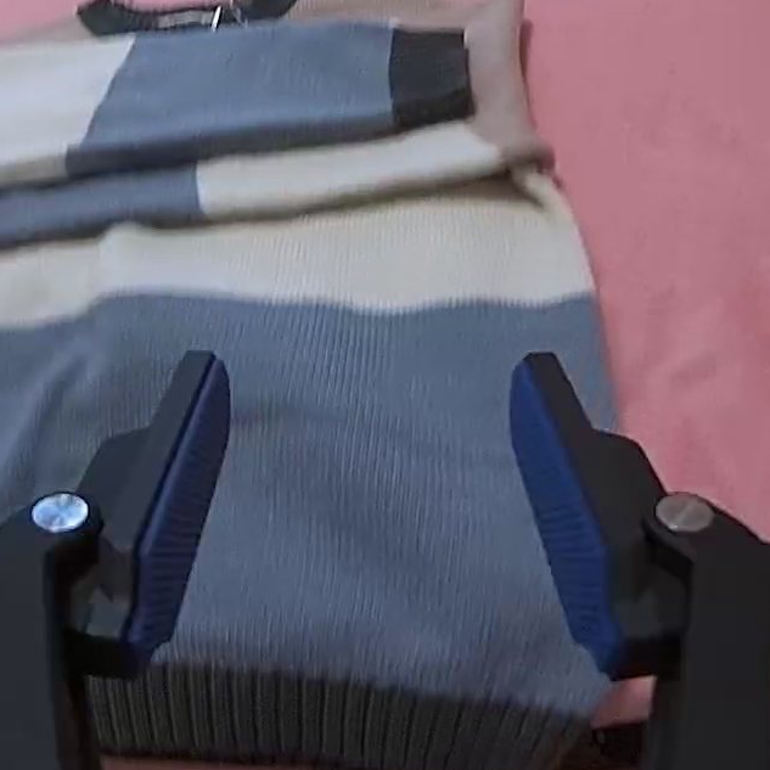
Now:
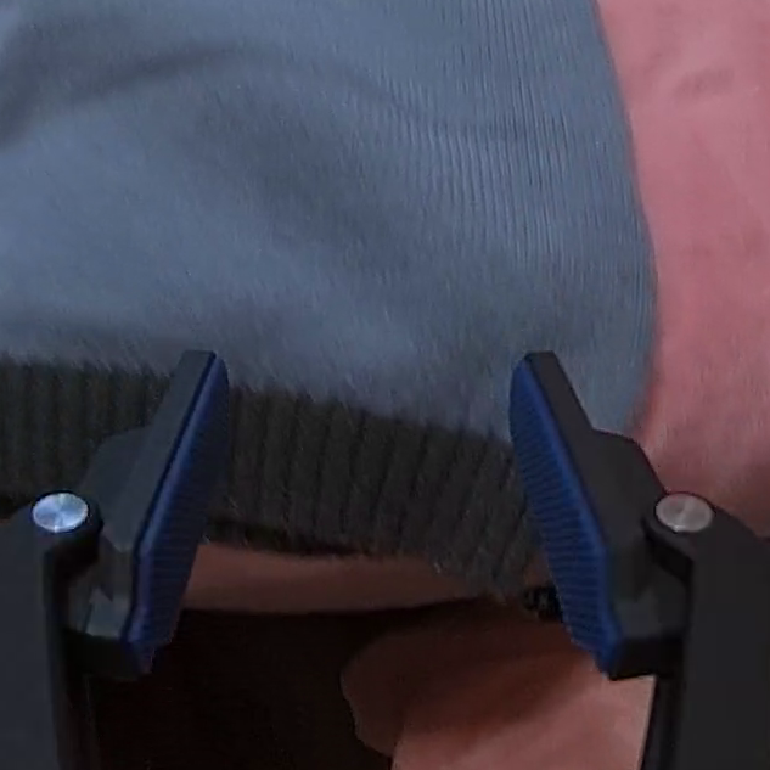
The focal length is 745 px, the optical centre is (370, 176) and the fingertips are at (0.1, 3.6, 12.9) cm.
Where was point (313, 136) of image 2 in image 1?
[365, 486]
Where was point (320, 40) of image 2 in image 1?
[365, 385]
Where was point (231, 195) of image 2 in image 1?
[305, 534]
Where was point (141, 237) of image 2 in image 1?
[237, 567]
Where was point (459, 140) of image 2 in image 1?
[481, 474]
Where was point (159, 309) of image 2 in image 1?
[256, 626]
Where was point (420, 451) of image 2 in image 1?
[457, 717]
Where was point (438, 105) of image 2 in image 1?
[464, 440]
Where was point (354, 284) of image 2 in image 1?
[404, 603]
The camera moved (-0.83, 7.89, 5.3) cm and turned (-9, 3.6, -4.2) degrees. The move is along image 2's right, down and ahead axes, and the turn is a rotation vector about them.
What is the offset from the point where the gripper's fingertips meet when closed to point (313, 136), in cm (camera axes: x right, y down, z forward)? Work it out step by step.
In image 1: (365, 486)
Lens distortion: too large to triangulate
Depth ≈ 20.5 cm
Right of the camera = (x - centre x) * depth / focal length = (313 - 370) * 20.5 / 745 = -1.6 cm
Down from the camera = (y - centre y) * depth / focal length = (136 - 176) * 20.5 / 745 = -1.1 cm
From the fingertips = (right, down, depth) - fingertips = (-1.6, -1.1, 20.5) - (0.1, 3.6, 12.9) = (-1.7, -4.7, 7.6) cm
Between the fingers? no
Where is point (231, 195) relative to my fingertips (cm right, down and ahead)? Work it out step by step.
In image 1: (305, 534)
Lens distortion: too large to triangulate
Depth ≈ 20.2 cm
Right of the camera = (x - centre x) * depth / focal length = (231 - 370) * 20.2 / 745 = -3.8 cm
Down from the camera = (y - centre y) * depth / focal length = (195 - 176) * 20.2 / 745 = 0.5 cm
From the fingertips = (right, down, depth) - fingertips = (-3.8, 0.5, 20.2) - (0.1, 3.6, 12.9) = (-3.9, -3.1, 7.3) cm
Between the fingers? no
